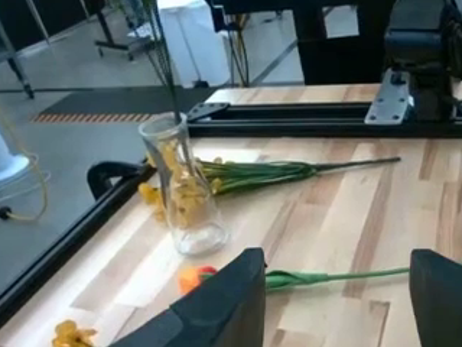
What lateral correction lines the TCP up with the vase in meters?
0.118 metres to the left
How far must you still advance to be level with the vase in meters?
0.343 metres
